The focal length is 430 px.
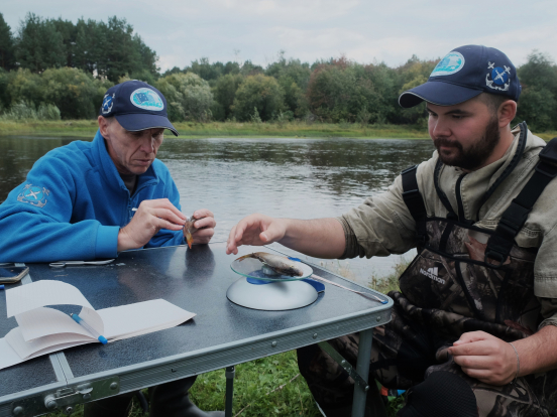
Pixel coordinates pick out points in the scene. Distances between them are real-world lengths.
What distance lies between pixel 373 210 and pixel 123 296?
1.44m

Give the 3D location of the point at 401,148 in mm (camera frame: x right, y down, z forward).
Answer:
(7764, -3802, 27233)

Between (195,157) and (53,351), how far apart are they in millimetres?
17271

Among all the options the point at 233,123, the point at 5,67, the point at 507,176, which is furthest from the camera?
the point at 5,67

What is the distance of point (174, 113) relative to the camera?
47944 mm

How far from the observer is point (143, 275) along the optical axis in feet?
6.39

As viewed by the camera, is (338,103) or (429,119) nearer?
(429,119)

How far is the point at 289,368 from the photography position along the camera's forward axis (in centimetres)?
322

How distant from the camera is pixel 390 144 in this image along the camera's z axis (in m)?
31.2

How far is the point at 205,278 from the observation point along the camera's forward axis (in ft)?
6.38

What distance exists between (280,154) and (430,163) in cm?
1831

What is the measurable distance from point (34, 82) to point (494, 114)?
2386 inches

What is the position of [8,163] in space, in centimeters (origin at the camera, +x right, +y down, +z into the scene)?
(-895, -149, 1453)

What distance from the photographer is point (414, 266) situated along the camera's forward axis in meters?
2.16

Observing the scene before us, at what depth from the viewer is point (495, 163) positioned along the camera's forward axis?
2.01 metres

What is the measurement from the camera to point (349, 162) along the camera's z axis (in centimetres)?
1809

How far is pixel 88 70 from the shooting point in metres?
78.7

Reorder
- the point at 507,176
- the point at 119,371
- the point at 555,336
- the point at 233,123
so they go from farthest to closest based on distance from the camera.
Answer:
the point at 233,123 > the point at 507,176 > the point at 555,336 > the point at 119,371

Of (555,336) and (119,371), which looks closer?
(119,371)

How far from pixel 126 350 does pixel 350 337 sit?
4.12 feet

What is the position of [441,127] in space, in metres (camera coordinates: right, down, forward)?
(0.80, -0.40, 2.11)

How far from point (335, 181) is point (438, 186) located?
10.6 metres

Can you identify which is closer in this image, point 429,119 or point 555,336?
point 555,336
